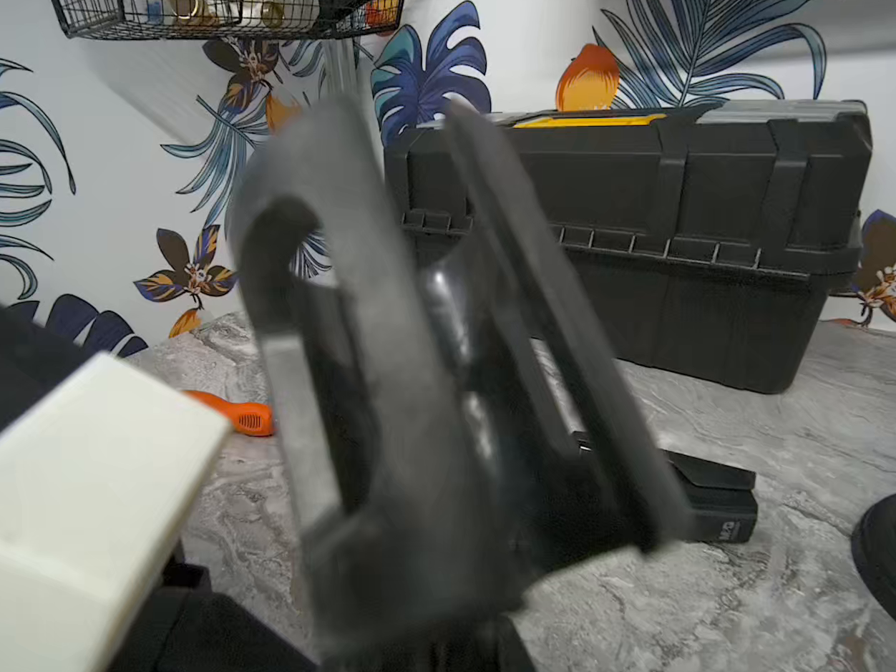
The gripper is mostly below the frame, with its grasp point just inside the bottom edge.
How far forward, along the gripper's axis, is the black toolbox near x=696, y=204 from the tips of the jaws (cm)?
roughly 30.8 centimeters
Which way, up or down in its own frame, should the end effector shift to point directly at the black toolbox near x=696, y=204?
up
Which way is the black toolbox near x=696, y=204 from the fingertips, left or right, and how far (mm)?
right: 193 millimeters
